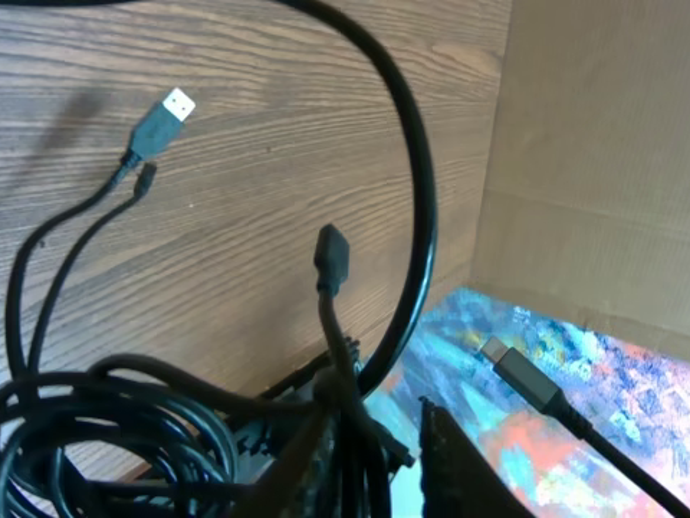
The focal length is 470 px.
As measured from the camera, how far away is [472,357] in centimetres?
100.5

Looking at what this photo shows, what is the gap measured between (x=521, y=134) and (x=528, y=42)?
0.488 ft

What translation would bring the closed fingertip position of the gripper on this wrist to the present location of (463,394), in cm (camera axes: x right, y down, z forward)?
(26.5, 27.8, 95.6)

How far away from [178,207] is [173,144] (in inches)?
1.92

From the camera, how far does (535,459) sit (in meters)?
0.980

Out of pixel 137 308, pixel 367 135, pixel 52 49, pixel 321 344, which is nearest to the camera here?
pixel 52 49

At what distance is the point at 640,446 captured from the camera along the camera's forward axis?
0.829 meters

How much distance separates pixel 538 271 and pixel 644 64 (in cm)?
37.7

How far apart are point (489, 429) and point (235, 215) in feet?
2.813

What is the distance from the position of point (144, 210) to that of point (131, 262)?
3.9 centimetres

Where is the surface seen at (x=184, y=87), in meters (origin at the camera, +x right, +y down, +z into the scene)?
(-0.116, -0.125, 0.351)

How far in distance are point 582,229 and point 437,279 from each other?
26.5 centimetres

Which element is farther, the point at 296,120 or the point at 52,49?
the point at 296,120

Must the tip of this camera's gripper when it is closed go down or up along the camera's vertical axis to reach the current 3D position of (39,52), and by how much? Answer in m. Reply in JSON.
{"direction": "up", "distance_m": 0.150}

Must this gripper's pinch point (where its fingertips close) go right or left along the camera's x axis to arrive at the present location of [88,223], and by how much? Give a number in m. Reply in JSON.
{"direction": "left", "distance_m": 0.177}

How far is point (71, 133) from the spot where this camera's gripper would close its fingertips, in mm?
294

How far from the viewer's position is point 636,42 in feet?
2.136

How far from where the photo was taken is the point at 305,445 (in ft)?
0.240

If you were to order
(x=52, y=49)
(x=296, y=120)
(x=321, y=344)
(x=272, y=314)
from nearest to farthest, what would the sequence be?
(x=52, y=49), (x=296, y=120), (x=272, y=314), (x=321, y=344)

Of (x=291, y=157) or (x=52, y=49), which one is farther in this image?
(x=291, y=157)

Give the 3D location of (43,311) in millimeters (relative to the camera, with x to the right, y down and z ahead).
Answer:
(-193, 34, 319)

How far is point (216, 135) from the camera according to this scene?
0.383 metres

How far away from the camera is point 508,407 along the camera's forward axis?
0.985m

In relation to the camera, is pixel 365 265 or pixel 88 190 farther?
pixel 365 265

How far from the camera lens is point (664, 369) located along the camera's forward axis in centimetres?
75.9

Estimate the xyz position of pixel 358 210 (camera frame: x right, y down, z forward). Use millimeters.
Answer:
(18, -58, 567)

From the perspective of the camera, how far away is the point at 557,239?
80.4cm
